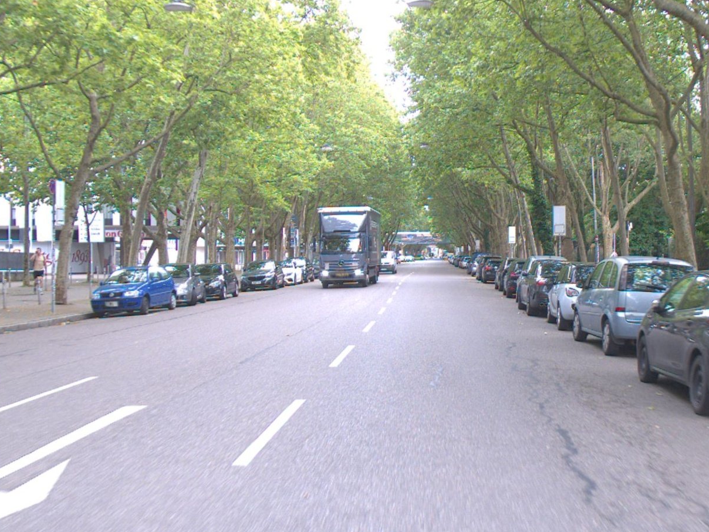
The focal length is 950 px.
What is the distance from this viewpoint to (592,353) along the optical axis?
15552 millimetres

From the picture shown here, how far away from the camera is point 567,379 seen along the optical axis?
11.9 metres

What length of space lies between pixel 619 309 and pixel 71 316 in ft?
59.8

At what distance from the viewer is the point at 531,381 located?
1154 centimetres

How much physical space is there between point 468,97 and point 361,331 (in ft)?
64.6

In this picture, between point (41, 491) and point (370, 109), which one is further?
point (370, 109)

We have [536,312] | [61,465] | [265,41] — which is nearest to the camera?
[61,465]

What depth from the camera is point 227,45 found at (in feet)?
111

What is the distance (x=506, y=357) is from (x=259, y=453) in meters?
7.59

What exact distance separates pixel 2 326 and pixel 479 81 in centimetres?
1572

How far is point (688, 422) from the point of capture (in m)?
8.98

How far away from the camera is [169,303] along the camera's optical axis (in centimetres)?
3098

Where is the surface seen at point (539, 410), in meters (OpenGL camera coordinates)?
(1.85, -1.38, -9.40)

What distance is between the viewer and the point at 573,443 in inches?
306

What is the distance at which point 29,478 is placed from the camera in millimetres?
6610

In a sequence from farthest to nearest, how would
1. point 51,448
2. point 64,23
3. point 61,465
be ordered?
point 64,23
point 51,448
point 61,465

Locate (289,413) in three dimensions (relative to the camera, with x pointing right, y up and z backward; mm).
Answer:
(-611, -1331, -9097)

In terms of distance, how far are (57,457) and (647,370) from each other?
7.69 m

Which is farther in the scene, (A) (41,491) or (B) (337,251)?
(B) (337,251)

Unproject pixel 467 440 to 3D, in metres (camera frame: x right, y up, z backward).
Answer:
(0.93, -1.37, -7.80)

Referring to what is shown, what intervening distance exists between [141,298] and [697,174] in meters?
28.9

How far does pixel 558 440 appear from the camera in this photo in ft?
25.6

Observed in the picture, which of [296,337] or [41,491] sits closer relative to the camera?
[41,491]
